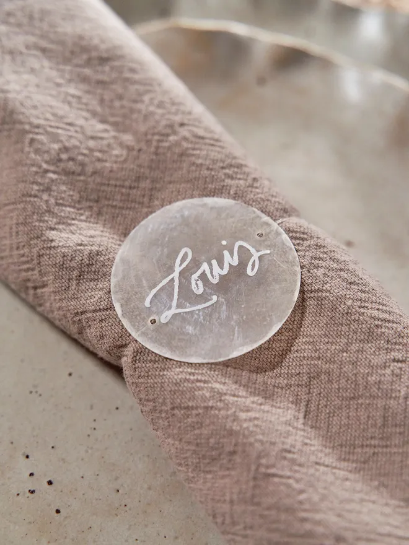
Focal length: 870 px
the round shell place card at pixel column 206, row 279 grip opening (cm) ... 5.0
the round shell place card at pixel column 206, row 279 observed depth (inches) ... 9.0
